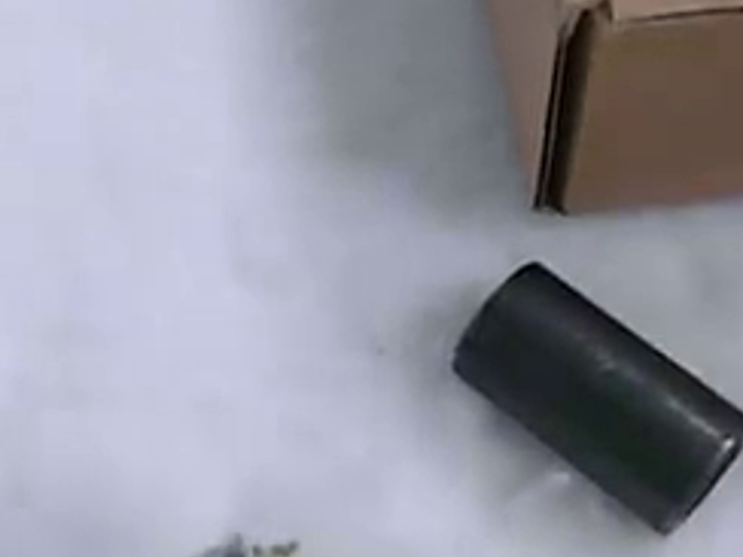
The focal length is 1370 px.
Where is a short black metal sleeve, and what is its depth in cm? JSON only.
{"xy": [552, 360], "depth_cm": 17.5}
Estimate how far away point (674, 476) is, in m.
0.168
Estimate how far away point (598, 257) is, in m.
0.198
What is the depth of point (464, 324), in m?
0.195
